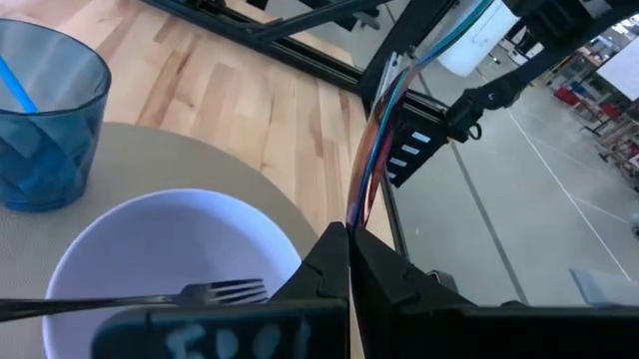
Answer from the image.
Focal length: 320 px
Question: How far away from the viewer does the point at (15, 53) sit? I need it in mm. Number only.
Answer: 215

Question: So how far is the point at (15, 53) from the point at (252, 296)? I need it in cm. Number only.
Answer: 23.4

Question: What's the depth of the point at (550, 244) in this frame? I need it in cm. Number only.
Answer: 243.5

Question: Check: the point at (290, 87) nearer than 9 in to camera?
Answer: No

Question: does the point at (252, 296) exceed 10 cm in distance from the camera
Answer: Yes

